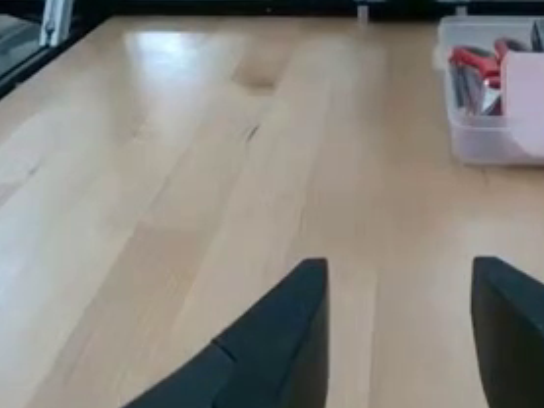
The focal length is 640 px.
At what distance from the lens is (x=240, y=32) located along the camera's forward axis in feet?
2.276

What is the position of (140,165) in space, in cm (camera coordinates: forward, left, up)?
(45.7, 8.9, 2.7)

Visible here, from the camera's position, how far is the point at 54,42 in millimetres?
677

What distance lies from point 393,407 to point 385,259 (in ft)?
0.324

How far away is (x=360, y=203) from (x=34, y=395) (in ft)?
0.673

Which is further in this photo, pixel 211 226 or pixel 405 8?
pixel 405 8

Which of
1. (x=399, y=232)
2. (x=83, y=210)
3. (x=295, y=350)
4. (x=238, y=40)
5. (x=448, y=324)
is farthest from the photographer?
(x=238, y=40)

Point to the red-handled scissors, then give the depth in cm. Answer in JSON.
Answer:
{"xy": [476, 65], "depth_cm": 49.9}

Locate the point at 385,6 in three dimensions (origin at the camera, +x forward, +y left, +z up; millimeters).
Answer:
(680, -125, 215)

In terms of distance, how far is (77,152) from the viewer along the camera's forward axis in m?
0.482

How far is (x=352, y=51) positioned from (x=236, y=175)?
255mm

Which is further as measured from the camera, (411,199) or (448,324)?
(411,199)

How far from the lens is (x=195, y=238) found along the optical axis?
0.378 meters

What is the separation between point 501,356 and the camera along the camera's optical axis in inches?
3.60

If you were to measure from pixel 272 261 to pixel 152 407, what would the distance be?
0.952 ft

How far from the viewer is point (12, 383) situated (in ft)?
0.975

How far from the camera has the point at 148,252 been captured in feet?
1.217

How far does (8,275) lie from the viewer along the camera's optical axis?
1.192 feet
